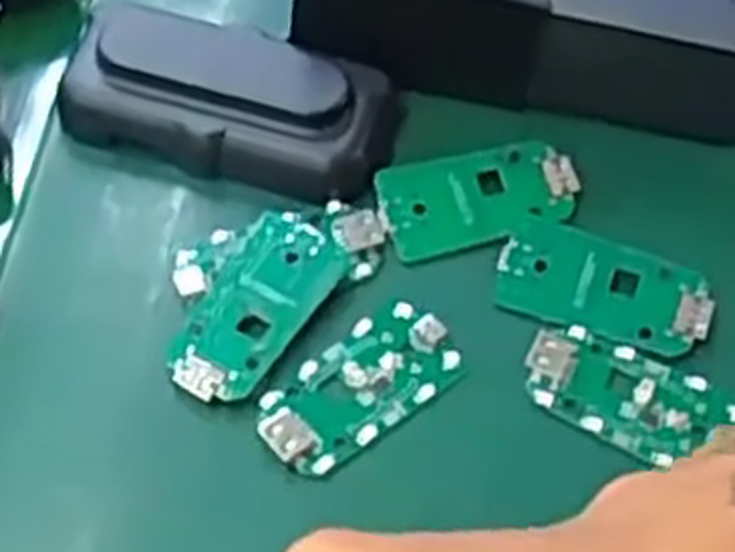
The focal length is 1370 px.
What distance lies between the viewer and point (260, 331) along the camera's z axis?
40.8 cm

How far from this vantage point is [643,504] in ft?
1.024

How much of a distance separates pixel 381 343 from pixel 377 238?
3.6 cm

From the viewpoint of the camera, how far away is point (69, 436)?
388 mm

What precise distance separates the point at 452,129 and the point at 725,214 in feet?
0.305

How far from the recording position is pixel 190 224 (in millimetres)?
433

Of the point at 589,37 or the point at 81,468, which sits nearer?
the point at 81,468

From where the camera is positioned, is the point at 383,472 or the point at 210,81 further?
the point at 210,81

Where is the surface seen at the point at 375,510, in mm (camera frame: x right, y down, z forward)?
(2, 65, 387)

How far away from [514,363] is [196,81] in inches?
5.27

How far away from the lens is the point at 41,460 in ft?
1.261

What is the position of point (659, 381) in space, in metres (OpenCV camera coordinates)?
(0.086, 0.031, 0.410)

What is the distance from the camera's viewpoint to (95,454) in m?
0.386

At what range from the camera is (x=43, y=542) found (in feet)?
1.226

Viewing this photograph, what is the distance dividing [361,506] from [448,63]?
0.153 metres

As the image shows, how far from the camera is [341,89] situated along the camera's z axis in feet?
1.426

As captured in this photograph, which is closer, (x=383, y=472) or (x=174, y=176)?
(x=383, y=472)

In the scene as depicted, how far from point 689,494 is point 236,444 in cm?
13.4

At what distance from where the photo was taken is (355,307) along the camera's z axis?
16.43 inches

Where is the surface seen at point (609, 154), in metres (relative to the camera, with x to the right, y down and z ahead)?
(0.080, -0.041, 0.456)
